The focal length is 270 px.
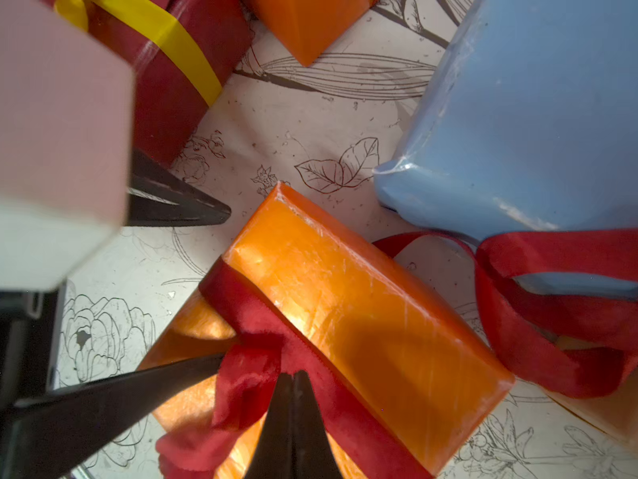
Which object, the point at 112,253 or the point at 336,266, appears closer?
the point at 336,266

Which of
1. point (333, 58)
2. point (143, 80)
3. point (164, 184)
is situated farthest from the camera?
point (333, 58)

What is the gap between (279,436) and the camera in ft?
0.22

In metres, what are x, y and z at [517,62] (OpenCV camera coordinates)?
(0.087, -0.073, 0.128)

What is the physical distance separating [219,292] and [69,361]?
0.688ft

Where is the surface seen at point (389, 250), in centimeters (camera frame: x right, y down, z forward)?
(5.0, 0.7, 20.1)

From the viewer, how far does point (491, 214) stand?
0.13 m

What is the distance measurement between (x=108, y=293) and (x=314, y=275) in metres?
0.21

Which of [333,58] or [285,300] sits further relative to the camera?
[333,58]

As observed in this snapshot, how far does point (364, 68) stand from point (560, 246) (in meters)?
0.17

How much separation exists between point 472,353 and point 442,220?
2.49 inches

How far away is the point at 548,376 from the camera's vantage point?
119 mm

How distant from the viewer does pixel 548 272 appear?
0.13m

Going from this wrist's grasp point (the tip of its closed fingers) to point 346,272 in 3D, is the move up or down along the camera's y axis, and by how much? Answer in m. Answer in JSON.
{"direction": "up", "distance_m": 0.035}

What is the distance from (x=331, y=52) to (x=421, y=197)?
151 millimetres

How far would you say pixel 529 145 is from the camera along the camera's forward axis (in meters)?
0.12

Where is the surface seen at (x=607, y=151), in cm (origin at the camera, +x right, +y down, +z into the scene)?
(11.7, -3.4, 12.3)

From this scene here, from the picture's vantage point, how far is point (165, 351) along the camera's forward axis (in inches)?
5.29

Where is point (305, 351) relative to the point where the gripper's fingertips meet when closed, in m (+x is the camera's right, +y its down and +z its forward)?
(0.003, -0.001, 0.030)

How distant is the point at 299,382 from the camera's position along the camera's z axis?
0.09m

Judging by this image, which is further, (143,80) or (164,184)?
(143,80)

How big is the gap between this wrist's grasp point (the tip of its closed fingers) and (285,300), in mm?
41

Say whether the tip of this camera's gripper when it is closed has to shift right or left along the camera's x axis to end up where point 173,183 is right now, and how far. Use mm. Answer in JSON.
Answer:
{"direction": "left", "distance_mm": 60}

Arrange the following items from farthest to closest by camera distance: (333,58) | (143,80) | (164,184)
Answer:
1. (333,58)
2. (143,80)
3. (164,184)

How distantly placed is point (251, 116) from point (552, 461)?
30.6cm

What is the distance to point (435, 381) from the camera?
0.12m

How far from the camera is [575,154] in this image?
0.12 m
